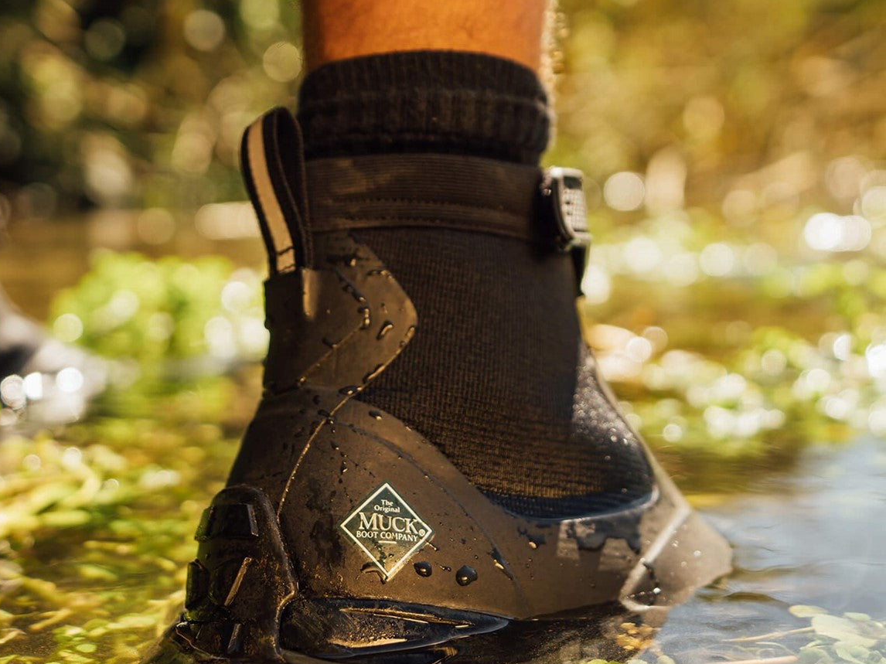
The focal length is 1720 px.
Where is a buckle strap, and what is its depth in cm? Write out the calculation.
Position in the image: (452, 197)
Endpoints: (309, 184), (584, 212)
Apparent span = √((584 − 309)² + (212 − 184)²) = 276 px
Physical span ≈ 9.3 cm
Depth = focal length × physical span / apparent span = 1720 × 9.3 / 276 = 58.0 cm
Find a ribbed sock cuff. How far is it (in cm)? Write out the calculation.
Position in the image: (426, 106)
Endpoints: (301, 103), (550, 110)
Apparent span = √((550 − 301)² + (110 − 103)²) = 249 px
Physical span ≈ 8.4 cm
Depth = focal length × physical span / apparent span = 1720 × 8.4 / 249 = 58.0 cm
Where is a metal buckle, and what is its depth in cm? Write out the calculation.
Position in the image: (567, 206)
Endpoints: (559, 168), (575, 246)
Apparent span = √((575 − 559)² + (246 − 168)²) = 80 px
Physical span ≈ 2.7 cm
Depth = focal length × physical span / apparent span = 1720 × 2.7 / 80 = 58.0 cm
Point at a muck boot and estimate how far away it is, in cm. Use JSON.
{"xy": [420, 485], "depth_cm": 54.5}
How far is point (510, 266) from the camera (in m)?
0.584
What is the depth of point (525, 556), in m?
0.542
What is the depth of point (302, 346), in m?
0.570
